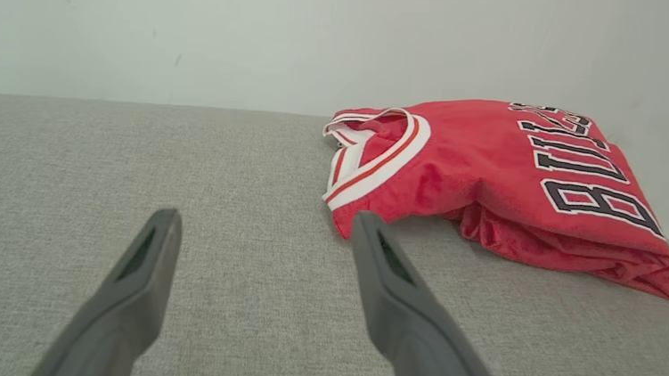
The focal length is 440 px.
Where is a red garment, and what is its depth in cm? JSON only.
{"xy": [508, 167], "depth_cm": 27.0}
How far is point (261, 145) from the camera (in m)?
0.36
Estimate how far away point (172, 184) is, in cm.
29.9
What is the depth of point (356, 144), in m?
0.30
